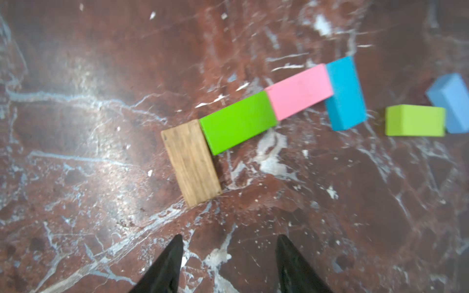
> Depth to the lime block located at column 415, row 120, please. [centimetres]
17.3 centimetres.
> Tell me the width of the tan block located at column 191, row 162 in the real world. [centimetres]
3.0 centimetres.
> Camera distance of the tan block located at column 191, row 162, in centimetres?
12.8 centimetres.
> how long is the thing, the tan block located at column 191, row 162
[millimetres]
59 millimetres.
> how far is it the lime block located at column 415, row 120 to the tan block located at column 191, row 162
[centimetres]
23.3 centimetres.
